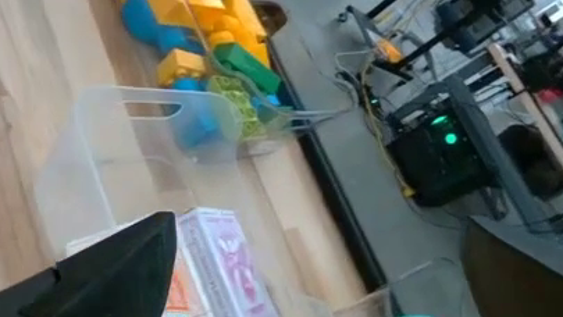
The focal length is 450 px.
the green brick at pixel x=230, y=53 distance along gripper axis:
32.1 centimeters
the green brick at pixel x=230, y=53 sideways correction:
left: 5.5 centimeters
